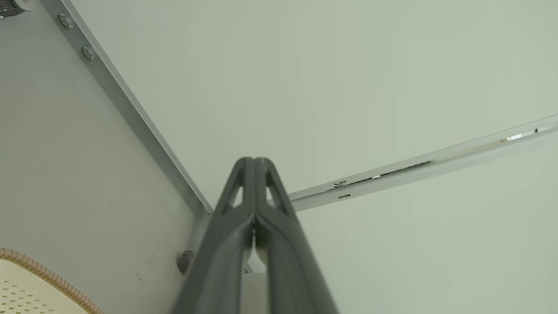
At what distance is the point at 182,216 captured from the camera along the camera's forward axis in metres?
0.95

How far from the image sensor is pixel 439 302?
1.27m

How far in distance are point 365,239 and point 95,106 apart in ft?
2.94

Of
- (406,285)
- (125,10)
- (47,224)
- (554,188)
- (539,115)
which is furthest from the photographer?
(406,285)

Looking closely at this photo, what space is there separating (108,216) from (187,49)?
1.372ft

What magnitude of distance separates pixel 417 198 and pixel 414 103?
313 millimetres

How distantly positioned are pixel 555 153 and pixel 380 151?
450 mm

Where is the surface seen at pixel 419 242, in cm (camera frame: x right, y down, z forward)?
(45.3, 27.8, 108.2)

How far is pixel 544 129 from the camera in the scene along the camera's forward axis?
2.768ft

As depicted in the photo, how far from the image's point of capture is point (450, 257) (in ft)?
3.69

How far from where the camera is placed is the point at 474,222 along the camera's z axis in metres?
1.03

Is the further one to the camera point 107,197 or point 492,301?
point 492,301

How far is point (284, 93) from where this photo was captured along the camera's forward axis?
78.0cm

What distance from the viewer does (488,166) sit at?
35.87 inches

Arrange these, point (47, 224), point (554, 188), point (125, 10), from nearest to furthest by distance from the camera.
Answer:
1. point (47, 224)
2. point (125, 10)
3. point (554, 188)

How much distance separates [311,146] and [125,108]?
0.52 m

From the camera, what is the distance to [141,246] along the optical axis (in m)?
0.74

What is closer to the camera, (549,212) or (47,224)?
(47,224)

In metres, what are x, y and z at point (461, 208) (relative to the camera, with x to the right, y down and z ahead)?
(0.539, 0.152, 1.000)

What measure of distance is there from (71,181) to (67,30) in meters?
0.39

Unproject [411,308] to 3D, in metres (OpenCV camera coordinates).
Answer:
(0.512, 0.589, 1.292)

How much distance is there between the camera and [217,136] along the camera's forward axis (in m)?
0.85

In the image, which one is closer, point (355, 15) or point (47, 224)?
point (47, 224)
